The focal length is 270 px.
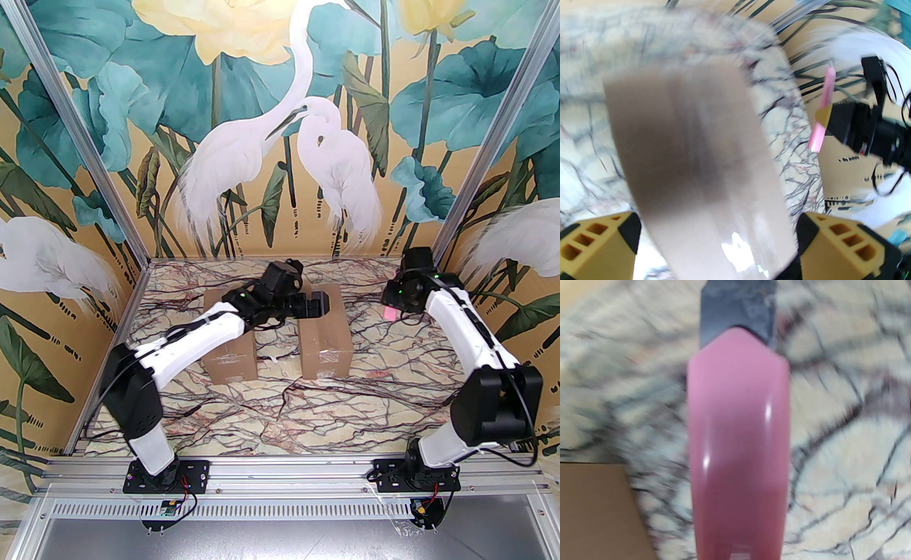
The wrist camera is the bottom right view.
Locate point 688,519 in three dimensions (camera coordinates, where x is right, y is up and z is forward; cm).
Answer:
(-4.9, -10.4, 26.1)

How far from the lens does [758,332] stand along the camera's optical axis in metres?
0.07

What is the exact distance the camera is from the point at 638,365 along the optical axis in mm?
298

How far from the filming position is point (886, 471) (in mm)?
234

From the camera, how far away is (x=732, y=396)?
0.197ft

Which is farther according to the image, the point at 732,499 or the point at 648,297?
the point at 648,297

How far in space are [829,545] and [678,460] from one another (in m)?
0.18

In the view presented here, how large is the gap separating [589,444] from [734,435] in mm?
298

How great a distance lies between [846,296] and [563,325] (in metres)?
0.42

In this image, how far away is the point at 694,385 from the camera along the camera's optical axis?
62 mm

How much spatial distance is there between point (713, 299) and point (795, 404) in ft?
0.66

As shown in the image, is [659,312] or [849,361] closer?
[849,361]

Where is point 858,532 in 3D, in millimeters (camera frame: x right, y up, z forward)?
(125, -115, 229)

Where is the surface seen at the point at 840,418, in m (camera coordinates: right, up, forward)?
(0.104, 0.001, 0.250)

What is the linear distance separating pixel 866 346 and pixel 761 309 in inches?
9.40

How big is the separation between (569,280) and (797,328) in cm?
36.1

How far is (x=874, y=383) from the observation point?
0.815 feet

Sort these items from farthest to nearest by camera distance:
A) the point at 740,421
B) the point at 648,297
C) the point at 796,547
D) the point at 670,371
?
1. the point at 648,297
2. the point at 670,371
3. the point at 796,547
4. the point at 740,421

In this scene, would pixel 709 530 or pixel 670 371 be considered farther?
pixel 670 371

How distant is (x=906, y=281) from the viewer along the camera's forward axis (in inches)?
10.10

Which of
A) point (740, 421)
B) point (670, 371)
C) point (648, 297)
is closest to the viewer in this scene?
point (740, 421)

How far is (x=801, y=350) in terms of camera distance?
0.27 metres

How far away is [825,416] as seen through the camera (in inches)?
9.97
